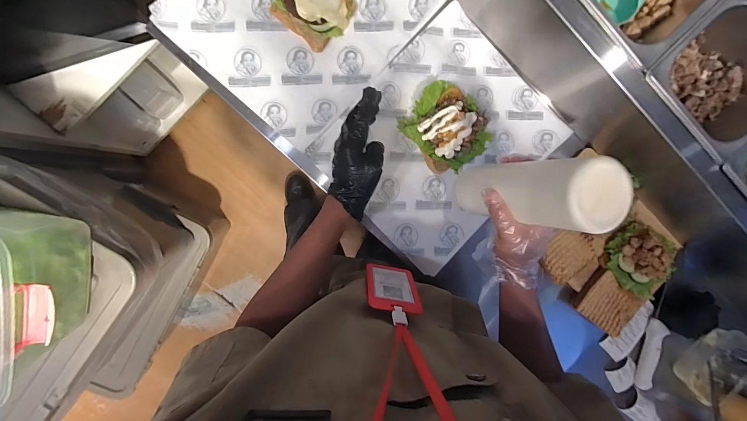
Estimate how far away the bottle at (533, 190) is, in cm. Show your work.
Edges: (458, 204), (634, 192)
Physical size ~ 19.8 cm
Apparent size = sqrt((634 - 458)**2 + (204 - 192)**2) = 176 px
Focal length ~ 320 px
Depth = focal length * physical size / apparent size = 320 * 19.8 / 176 = 36.0 cm
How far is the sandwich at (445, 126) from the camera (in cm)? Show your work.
Edges: (426, 85), (481, 154)
Physical size ~ 14.3 cm
Apparent size = sqrt((481 - 426)**2 + (154 - 85)**2) = 88 px
Depth = focal length * physical size / apparent size = 320 * 14.3 / 88 = 52.0 cm
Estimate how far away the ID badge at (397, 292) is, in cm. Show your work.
Edges: (366, 289), (417, 289)
Physical size ~ 6.9 cm
Apparent size = 417 - 366 = 51 px
Depth = focal length * physical size / apparent size = 320 * 6.9 / 51 = 43.3 cm
